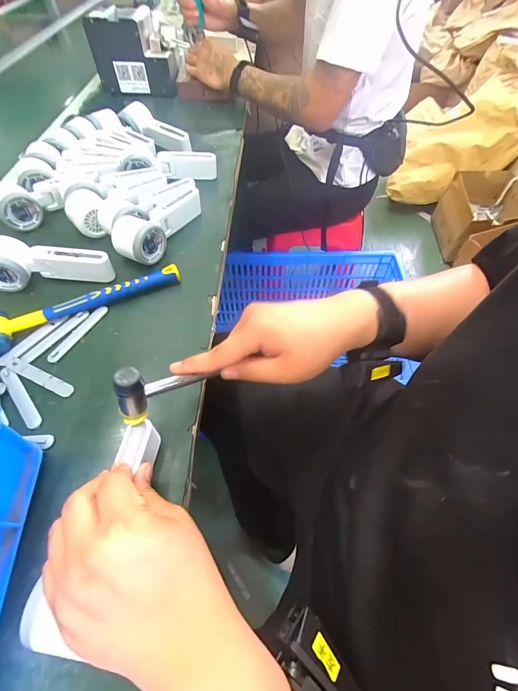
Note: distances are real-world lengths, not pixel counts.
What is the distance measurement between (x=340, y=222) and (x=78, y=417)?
2.939 ft

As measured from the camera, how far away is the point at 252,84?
68.7 cm

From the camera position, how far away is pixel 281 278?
110.9 centimetres

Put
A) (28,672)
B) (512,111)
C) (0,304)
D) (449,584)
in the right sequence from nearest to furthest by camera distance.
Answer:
(449,584), (28,672), (0,304), (512,111)

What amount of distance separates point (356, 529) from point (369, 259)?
0.85 metres

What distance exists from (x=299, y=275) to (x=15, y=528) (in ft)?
3.31

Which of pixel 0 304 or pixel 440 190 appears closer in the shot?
pixel 0 304

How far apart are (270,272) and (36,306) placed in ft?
2.51

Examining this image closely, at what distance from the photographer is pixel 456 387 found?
25.1 centimetres

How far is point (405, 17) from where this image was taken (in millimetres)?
599

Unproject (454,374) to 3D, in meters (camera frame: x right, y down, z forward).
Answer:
(0.157, 0.023, 0.256)

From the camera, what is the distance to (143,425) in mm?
302

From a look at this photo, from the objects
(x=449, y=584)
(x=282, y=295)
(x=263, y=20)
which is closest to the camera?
(x=449, y=584)

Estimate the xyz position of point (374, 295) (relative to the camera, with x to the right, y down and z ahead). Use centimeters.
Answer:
(11.6, -5.0, 31.9)

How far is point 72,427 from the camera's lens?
1.120ft

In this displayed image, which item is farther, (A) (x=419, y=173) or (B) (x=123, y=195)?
(A) (x=419, y=173)

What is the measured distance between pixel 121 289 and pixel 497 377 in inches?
16.34

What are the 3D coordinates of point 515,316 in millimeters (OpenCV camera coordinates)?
(183, -21, 227)

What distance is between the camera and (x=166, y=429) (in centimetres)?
34.4

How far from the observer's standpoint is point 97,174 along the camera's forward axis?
533 millimetres

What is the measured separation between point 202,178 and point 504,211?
1.46 meters

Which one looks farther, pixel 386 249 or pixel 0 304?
pixel 386 249

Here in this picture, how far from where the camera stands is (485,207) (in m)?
1.61
